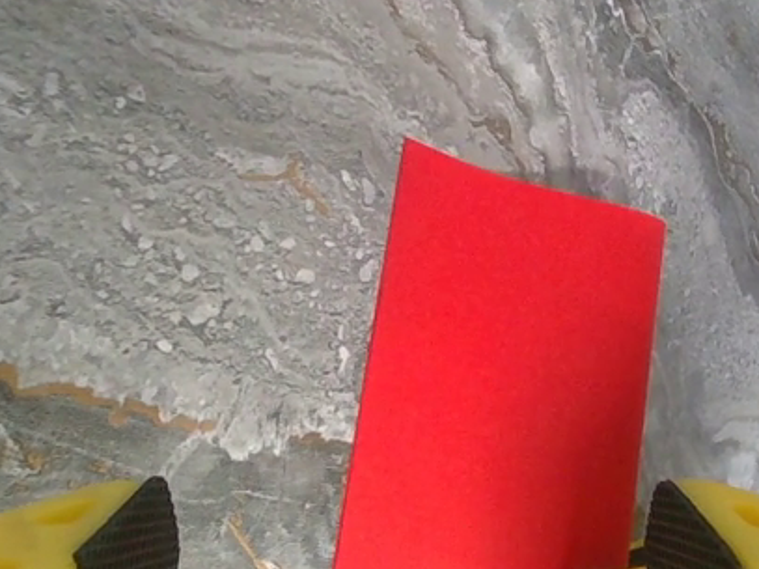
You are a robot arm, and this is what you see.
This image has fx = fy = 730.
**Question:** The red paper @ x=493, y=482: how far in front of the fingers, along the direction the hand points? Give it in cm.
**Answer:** 6.8 cm.

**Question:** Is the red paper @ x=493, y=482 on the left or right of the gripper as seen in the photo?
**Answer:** Right.

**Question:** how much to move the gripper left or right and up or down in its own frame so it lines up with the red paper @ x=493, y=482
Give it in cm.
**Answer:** Right: 2.0 cm, down: 5.7 cm.

